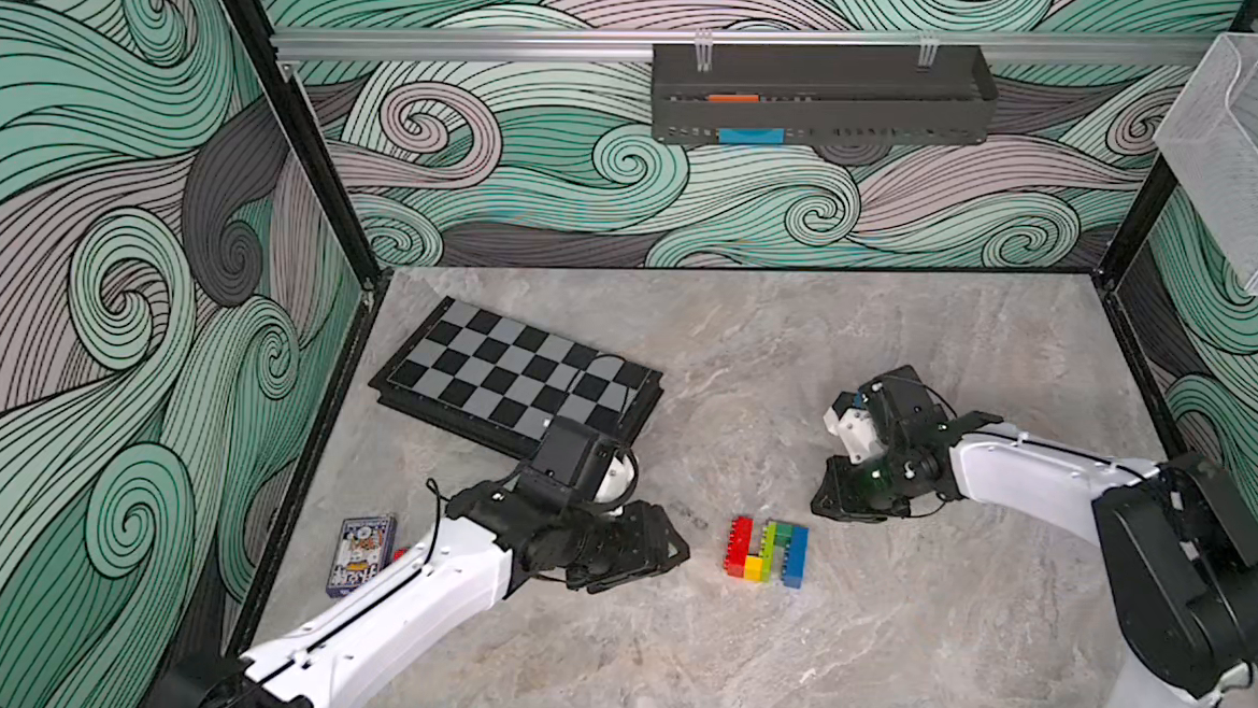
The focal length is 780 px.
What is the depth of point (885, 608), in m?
0.891
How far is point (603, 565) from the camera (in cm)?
72.4
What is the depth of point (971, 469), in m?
0.669
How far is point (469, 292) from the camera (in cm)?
122.0
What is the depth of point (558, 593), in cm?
90.7
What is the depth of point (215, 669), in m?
0.430
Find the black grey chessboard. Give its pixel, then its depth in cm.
(486, 374), 106.4 cm
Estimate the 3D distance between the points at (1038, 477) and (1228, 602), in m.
0.143
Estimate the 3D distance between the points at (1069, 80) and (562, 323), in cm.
77.7
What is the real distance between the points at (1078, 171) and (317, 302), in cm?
112.4
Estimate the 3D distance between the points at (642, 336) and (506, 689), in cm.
50.8
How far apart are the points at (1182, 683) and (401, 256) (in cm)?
115.2
